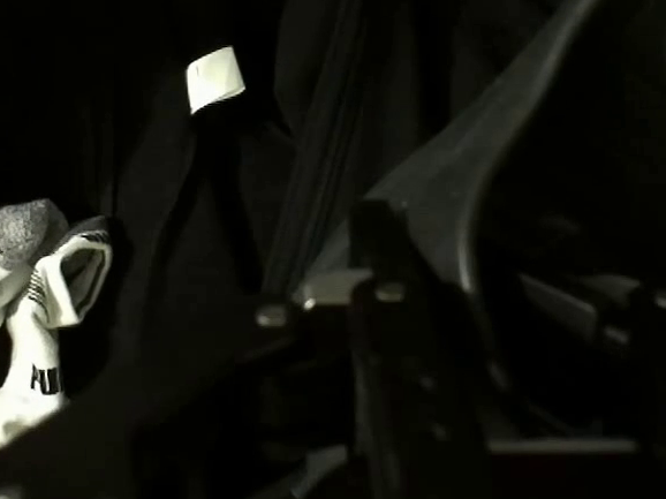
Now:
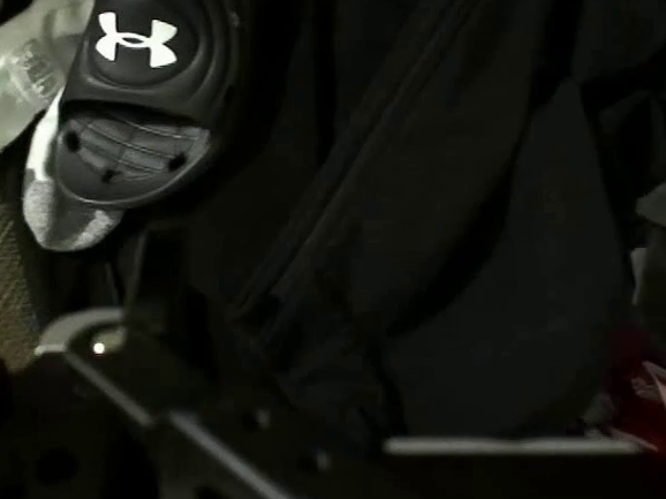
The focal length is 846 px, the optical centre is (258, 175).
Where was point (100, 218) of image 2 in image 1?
hidden
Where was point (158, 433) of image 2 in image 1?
on the gripper
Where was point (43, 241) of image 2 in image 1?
out of view
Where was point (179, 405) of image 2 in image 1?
on the gripper
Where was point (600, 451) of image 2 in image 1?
on the gripper
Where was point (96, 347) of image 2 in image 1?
on the gripper
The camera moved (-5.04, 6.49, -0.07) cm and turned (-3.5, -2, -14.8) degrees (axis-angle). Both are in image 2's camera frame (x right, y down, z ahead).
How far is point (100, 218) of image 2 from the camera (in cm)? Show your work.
Same point in image 1: hidden, so can't triangulate
Depth ≈ 54.9 cm
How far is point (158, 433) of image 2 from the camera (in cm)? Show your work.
Same point in image 1: it moves with the camera, so can't triangulate
Depth ≈ 9.4 cm
